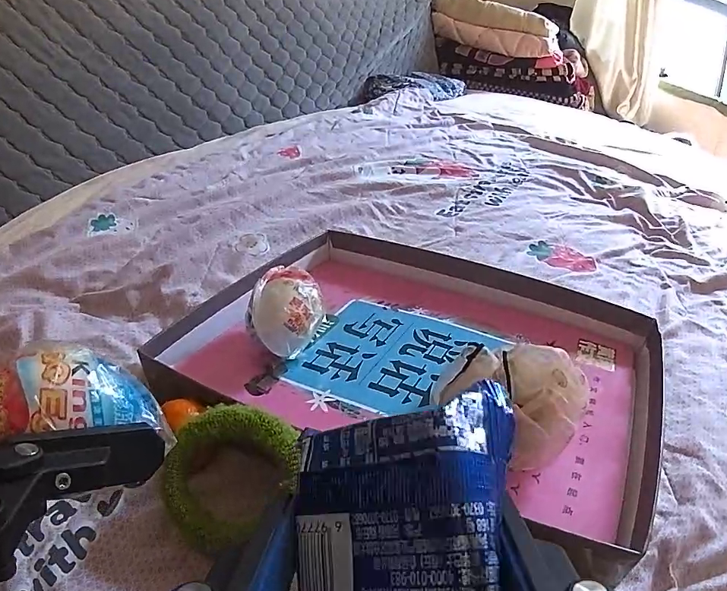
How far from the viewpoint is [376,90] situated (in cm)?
134.0

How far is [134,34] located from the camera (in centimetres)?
71.2

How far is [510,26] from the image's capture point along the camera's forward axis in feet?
5.306

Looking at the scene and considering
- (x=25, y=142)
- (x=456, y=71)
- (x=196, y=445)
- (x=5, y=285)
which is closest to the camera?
(x=196, y=445)

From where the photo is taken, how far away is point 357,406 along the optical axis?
0.270 m

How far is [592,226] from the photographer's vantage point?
1.764 feet

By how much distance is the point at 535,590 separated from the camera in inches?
2.66

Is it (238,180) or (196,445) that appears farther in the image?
(238,180)

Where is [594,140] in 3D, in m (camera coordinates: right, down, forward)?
(0.571, -0.422, 1.044)

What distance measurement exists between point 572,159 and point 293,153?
496 millimetres

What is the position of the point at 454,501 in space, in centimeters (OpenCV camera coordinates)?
(1.9, 4.2, 8.7)

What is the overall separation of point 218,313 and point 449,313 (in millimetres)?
178

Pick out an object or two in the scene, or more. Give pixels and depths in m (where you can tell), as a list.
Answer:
- green fuzzy ring (228, 475)
- grey quilted headboard (95, 50): 0.652 m
- blue snack packet (403, 521): 0.091 m

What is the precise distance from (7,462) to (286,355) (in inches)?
8.56

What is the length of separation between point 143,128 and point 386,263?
0.648 m

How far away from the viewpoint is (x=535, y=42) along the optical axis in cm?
160.2

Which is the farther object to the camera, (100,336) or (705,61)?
(705,61)

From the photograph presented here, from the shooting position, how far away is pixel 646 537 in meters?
0.151
